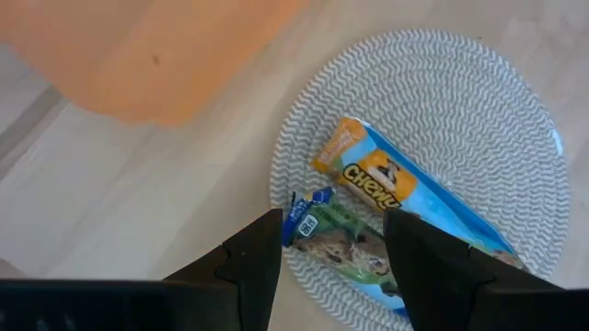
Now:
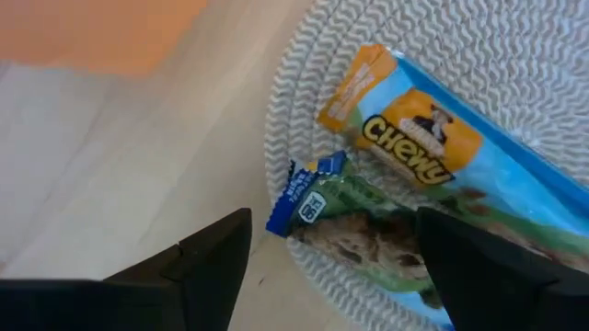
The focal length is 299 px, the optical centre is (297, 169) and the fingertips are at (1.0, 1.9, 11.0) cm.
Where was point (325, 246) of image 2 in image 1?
[316, 252]
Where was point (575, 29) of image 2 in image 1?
[467, 114]
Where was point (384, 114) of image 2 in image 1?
[358, 163]
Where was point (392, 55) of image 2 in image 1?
[363, 126]
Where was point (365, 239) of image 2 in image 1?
[344, 246]
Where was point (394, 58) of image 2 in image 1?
[364, 128]
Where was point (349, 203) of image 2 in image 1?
[333, 223]
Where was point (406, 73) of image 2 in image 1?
[372, 138]
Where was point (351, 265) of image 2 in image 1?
[334, 265]
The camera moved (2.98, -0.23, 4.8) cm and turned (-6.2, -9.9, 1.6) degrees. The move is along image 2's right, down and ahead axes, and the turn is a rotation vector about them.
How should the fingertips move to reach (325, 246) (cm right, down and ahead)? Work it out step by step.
In image 1: (316, 252)
Lens distortion: small
With the camera's turn undone = (316, 252) rotated by (6.2, 9.9, -1.6) degrees = (370, 218)
Shift in x = 370 - 325 = 45 px
Pixels from centre = 370 - 297 = 73 px
Depth = (focal length · move right - pixels from centre · move ahead) / shift = (299 · 2.98 - 73 · 4.8) / 45 = (891.02 - 350.4) / 45 = 540.62 / 45 = 12.0 cm
Right of the camera = (x - centre x) · depth / focal length = (325 - 297) · 12.0 / 299 = 1.1 cm
Down from the camera = (y - centre y) · depth / focal length = (246 - 169) · 12.0 / 299 = 3.1 cm
Offset = (right, down, depth) - fingertips = (1.1, 3.1, 12.0) - (1.0, 1.9, 11.0) = (0.1, 1.2, 1.0) cm
Would closing now pinch that exact spot? maybe
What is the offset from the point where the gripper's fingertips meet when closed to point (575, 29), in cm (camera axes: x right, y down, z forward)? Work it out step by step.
In image 1: (467, 114)
Lens distortion: small
With the camera's turn undone = (467, 114) rotated by (6.2, 9.9, -1.6) degrees = (548, 64)
Shift in y = 64 - 29 = 35 px
Pixels from centre = 64 - 169 = -105 px
Depth = (focal length · move down - pixels from centre · move ahead) / shift = (299 · (-0.23) - (-105) · 4.8) / 35 = (-68.77 - (-504)) / 35 = 435.23 / 35 = 12.4 cm
Right of the camera ≈ 11.7 cm
Down from the camera ≈ -5.8 cm
Offset = (right, down, depth) - fingertips = (11.7, -5.8, 12.4) - (1.0, 1.9, 11.0) = (10.7, -7.7, 1.4) cm
Would closing now pinch that exact spot? no
